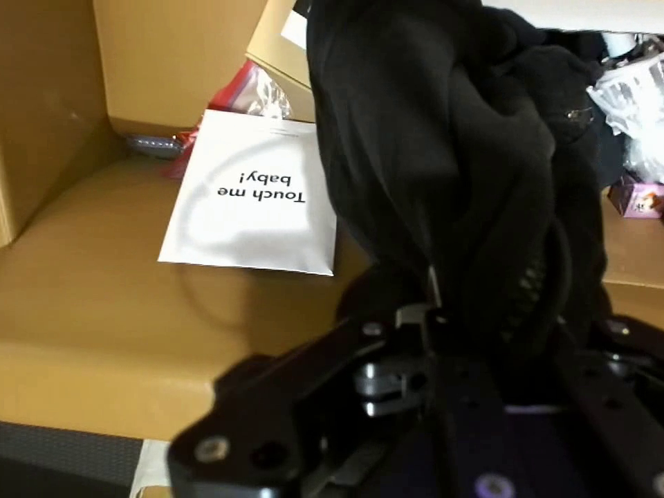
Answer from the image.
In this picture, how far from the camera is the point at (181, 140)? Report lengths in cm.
It's roughly 92 cm from the lens.
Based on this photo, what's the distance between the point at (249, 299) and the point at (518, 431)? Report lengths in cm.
Just about 58 cm.
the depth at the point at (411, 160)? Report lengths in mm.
The point at (411, 160) sits about 147 mm away.
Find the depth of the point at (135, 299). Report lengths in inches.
It's about 25 in away.
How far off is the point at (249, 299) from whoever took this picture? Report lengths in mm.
Looks like 649 mm.
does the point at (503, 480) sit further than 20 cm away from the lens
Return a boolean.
False
